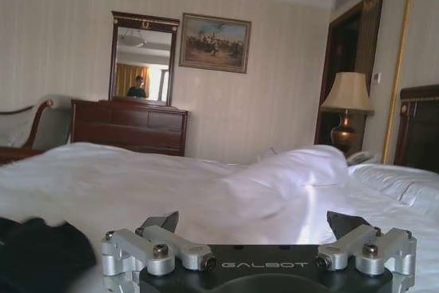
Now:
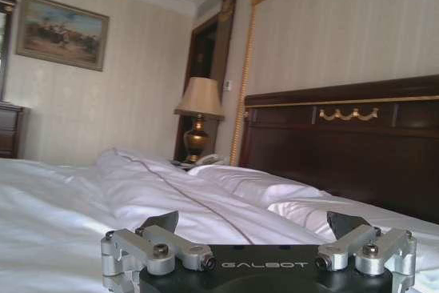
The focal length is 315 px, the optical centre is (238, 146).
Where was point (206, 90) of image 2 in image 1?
[354, 85]
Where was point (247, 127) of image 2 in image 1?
[405, 123]
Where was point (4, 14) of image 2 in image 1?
[171, 34]
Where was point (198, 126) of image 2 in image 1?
[345, 122]
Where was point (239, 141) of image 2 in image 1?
[393, 137]
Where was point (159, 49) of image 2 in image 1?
[297, 46]
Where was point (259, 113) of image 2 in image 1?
[420, 107]
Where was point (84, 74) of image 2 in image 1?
[231, 78]
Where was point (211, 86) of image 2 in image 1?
[359, 80]
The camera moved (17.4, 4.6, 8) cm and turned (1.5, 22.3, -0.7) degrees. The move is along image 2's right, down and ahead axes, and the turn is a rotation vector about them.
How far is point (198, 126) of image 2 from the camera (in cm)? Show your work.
Match in image 1: (345, 122)
Lens distortion: small
With the camera's turn undone = (345, 122) rotated by (-1.5, -22.3, 0.7) degrees = (219, 132)
Disparity in x = 219 - 198 = 21 px
Pixels from centre = 219 - 238 = -19 px
Depth = (focal length * move right - pixels from centre * move ahead) / disparity = (315 * 17.4 - (-19) * 8) / 21 = (5481 - (-152)) / 21 = 5633 / 21 = 268.2 cm
